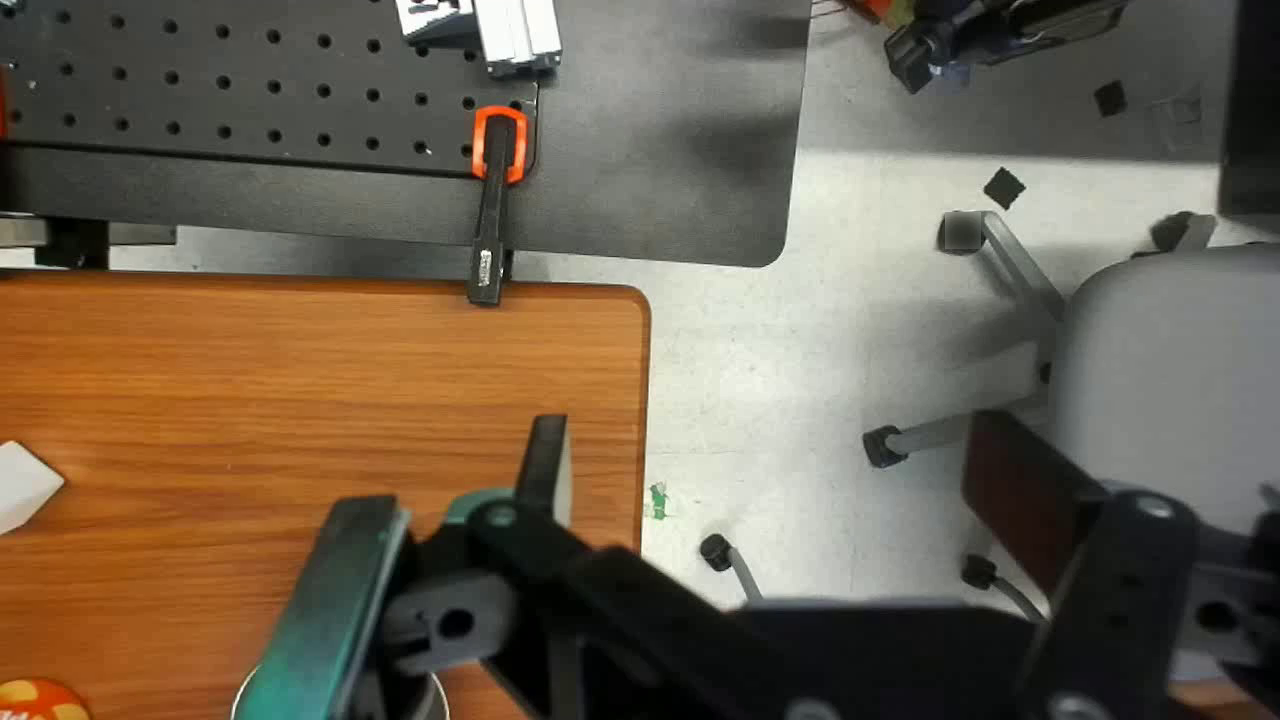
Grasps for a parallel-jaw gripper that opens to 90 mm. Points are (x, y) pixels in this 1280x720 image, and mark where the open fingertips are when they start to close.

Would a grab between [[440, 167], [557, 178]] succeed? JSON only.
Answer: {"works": true}

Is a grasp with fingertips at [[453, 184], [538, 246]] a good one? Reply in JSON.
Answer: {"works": true}

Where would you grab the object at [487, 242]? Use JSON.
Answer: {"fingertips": [[462, 203], [525, 210]]}

